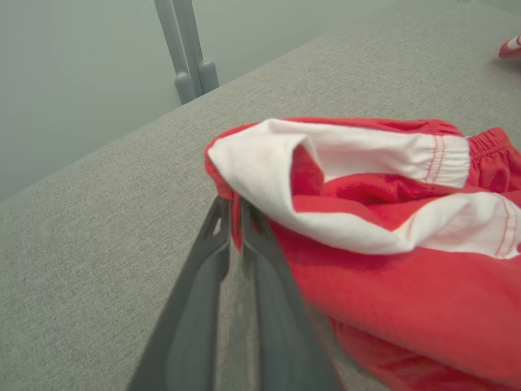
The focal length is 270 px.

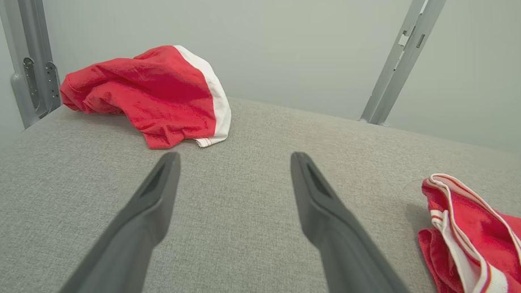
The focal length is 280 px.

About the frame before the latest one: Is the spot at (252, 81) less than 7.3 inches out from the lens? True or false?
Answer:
false
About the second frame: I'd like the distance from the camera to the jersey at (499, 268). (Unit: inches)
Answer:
9.5
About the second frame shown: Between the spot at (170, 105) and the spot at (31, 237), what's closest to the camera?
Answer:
spot at (31, 237)
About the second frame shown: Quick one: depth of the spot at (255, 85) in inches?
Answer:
32.4
